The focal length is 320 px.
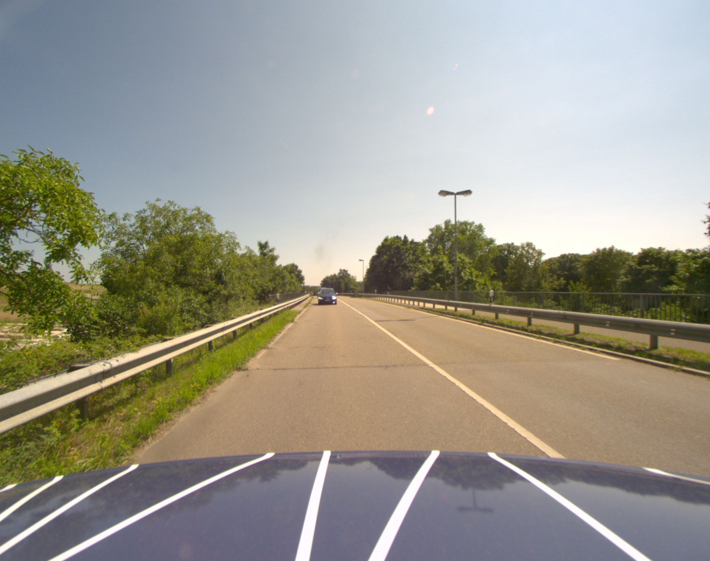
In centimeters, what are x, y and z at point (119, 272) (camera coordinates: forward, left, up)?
(1342, 1052, 37)

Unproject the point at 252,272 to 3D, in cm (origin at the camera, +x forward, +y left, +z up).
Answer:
(1823, 602, 44)

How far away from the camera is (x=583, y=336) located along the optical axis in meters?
7.94

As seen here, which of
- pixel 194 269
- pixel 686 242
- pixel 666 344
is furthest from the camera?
pixel 194 269

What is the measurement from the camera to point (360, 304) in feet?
75.2

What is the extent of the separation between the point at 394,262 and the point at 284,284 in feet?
103

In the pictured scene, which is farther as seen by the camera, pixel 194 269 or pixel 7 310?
pixel 194 269

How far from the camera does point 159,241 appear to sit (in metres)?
17.8

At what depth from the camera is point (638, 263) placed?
150 ft

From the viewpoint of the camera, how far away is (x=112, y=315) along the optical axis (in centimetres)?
1053

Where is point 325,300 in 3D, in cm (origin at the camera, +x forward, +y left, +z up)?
(2920, 278, -183)

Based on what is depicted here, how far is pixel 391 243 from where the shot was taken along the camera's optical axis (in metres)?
62.7

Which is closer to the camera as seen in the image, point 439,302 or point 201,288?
point 201,288

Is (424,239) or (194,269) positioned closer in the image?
(194,269)

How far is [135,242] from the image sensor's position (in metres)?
16.7

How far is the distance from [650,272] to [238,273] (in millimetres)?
50869

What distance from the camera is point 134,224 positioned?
18.0 m

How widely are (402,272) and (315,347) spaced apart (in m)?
49.1

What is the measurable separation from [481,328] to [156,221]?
51.1 ft

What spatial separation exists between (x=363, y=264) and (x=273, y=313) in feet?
134

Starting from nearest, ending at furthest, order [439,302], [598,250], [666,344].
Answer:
[666,344] → [439,302] → [598,250]

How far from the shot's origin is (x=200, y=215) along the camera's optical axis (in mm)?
18451

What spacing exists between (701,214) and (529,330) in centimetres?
652
